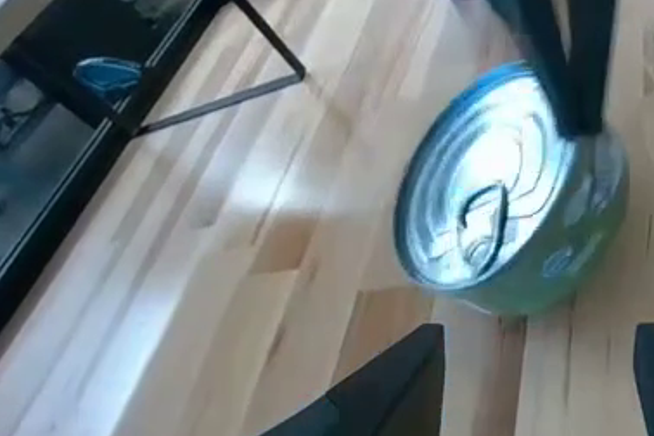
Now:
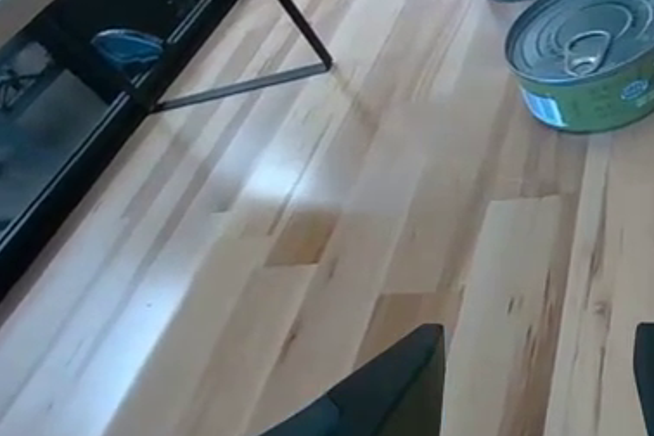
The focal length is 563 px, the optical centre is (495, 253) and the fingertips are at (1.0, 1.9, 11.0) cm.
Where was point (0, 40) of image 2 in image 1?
out of view
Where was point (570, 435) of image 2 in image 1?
[541, 413]
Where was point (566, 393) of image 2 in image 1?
[537, 374]
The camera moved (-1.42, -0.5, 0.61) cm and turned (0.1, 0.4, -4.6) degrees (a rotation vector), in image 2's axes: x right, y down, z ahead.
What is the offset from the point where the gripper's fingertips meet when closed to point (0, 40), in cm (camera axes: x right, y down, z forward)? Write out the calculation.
Same point in image 1: out of view, so can't triangulate
Depth ≈ 22.6 cm
Right of the camera ≈ -20.1 cm
Down from the camera ≈ -8.7 cm
Offset = (right, down, depth) - fingertips = (-20.1, -8.7, 22.6) - (1.0, 1.9, 11.0) = (-21.1, -10.6, 11.6) cm
Between the fingers? no
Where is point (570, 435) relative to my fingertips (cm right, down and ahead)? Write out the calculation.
Same point in image 1: (541, 413)
Lens distortion: small
Without the rotation = (541, 413) rotated by (-0.1, -0.4, 4.6) degrees = (524, 417)
Parallax in x = 524 - 570 = -46 px
Pixels from centre = 524 - 495 = 29 px
Depth = (focal length × move right - pixels from centre × move ahead) / parallax = (563 × (-1.42) - 29 × 0.61) / (-46) = (-799.46 - 17.69) / (-46) = -817.15 / (-46) = 17.8 cm
Right of the camera = (x - centre x) × depth / focal length = (570 - 495) × 17.8 / 563 = 2.4 cm
Down from the camera = (y - centre y) × depth / focal length = (435 - 253) × 17.8 / 563 = 5.8 cm
Offset = (right, down, depth) - fingertips = (2.4, 5.8, 17.8) - (1.0, 1.9, 11.0) = (1.4, 3.9, 6.8) cm
Between the fingers? no
